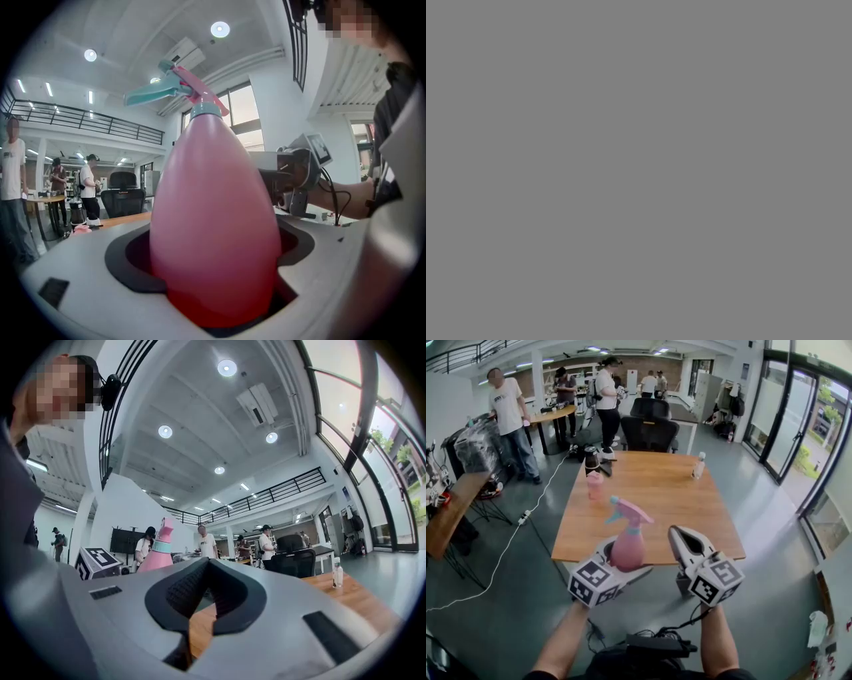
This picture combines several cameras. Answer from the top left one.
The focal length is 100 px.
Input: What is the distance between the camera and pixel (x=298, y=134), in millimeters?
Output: about 934 mm
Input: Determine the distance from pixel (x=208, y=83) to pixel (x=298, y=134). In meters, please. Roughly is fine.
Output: about 2.44 m
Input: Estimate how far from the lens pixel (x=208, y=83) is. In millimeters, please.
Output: about 2142 mm
